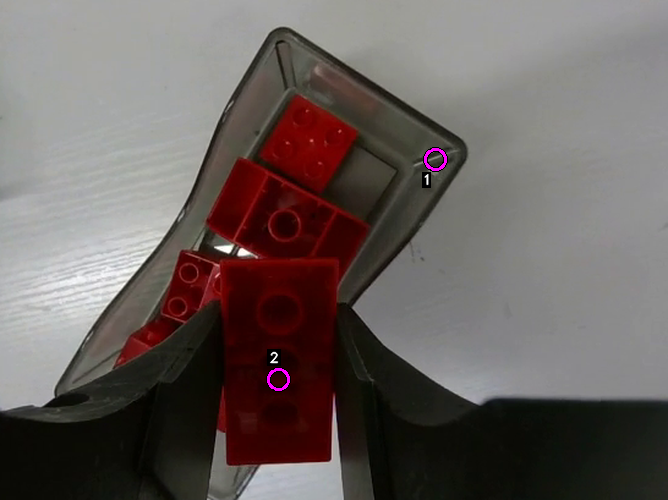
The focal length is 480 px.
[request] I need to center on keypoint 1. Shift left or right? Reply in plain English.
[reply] In this image, keypoint 1 sits on the gripper's right.
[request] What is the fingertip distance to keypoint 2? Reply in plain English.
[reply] Keypoint 2 is located 0.023 metres from the end effector's fingertips.
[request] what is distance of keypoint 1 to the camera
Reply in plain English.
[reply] From the viewpoint of this photo, keypoint 1 is 0.178 metres away.
